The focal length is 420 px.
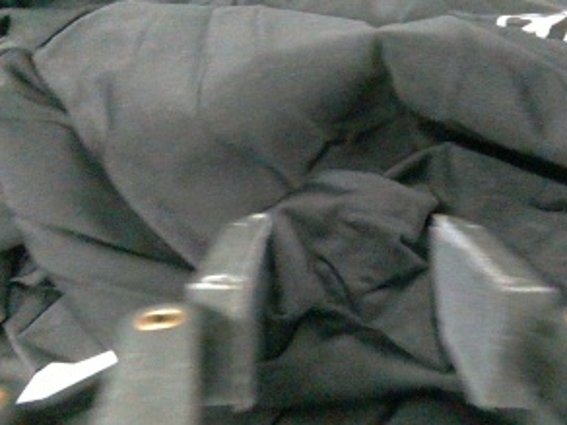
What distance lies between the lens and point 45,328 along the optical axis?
0.121 meters

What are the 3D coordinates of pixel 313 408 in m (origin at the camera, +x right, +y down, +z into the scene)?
(0.006, 0.041, 0.088)

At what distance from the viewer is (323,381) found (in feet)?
0.286

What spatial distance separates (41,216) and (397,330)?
3.78 inches

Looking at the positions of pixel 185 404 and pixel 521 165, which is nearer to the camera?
pixel 185 404

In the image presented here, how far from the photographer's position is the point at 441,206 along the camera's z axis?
108mm

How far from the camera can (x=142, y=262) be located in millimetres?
114

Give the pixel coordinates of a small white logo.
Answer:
(538, 22)

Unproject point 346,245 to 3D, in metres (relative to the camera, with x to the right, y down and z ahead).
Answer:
(0.015, 0.008, 0.099)

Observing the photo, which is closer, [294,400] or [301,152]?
[294,400]

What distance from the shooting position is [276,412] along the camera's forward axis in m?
0.089

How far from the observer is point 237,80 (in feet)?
0.355

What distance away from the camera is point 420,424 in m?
0.083

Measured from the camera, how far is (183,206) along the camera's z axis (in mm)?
117

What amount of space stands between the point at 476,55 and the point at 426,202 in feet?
0.124

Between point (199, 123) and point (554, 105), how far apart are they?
0.086m

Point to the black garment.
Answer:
[218, 107]

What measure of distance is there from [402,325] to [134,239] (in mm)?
73
